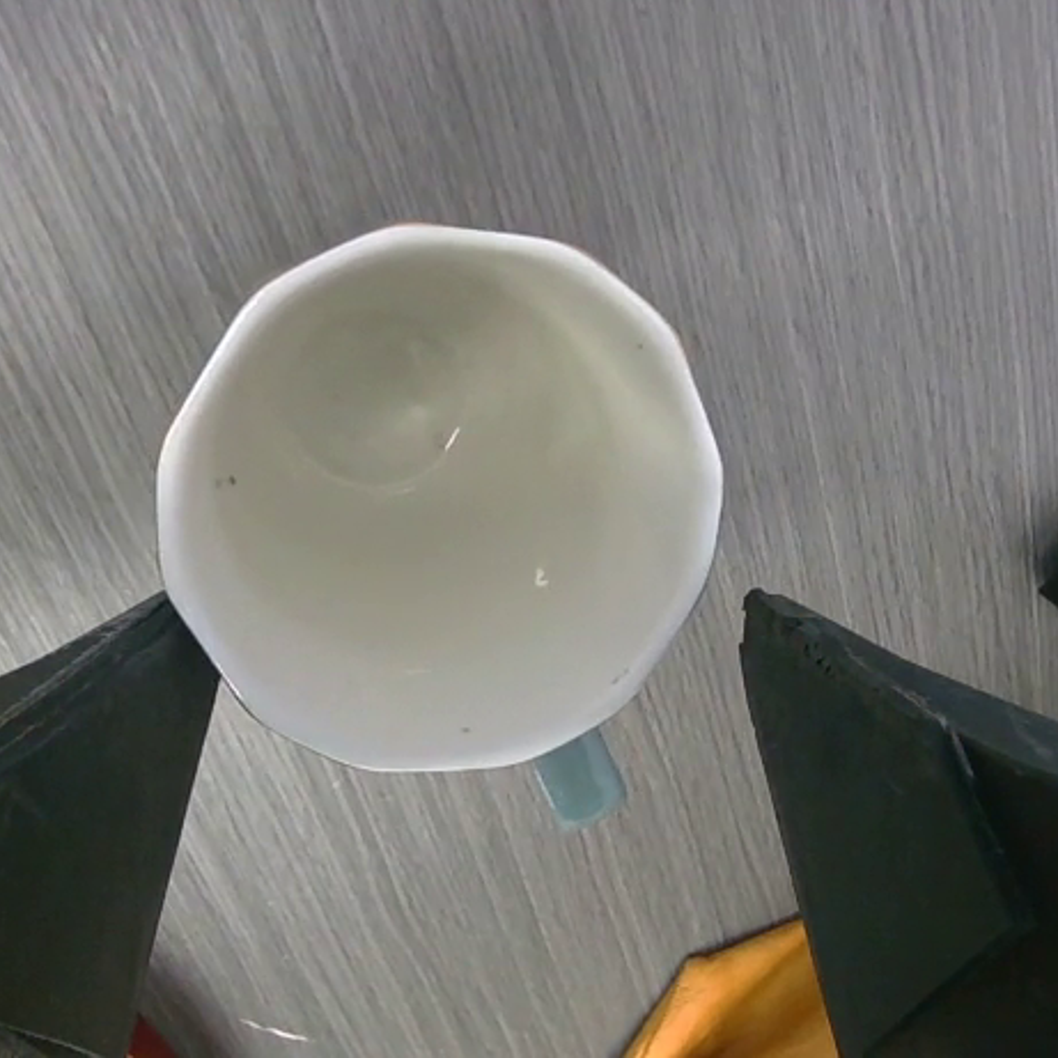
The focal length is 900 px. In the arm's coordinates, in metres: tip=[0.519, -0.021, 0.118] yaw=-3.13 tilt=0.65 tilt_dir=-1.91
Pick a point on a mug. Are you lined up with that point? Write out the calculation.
Mug: at (437, 494)
Where the gripper would land, going straight down: (471, 614)
Gap right in the image: about 0.006 m, after correcting for the viewing angle (in raw pixels, the point is left of the landing spot)
Gap up in the image: about 0.007 m
Image right, in the arm's axes = (cos(yaw), sin(yaw)) = (cos(-3.13), sin(-3.13)) = (-1.000, -0.012)
Image up, in the arm's axes = (-sin(yaw), cos(yaw)) = (0.012, -1.000)
Move = gap right * image right + gap up * image up = 0.006 * (-1.000, -0.012) + 0.007 * (0.012, -1.000) = (-0.006, -0.007) m
Goal = tip + move = (0.519, -0.021) + (-0.006, -0.007) = (0.513, -0.028) m
Distance to move = sqrt((-0.006)^2 + (-0.007)^2) = 0.009 m
Lined up (within 0.02 m)? 0.009 < 0.02, so yes
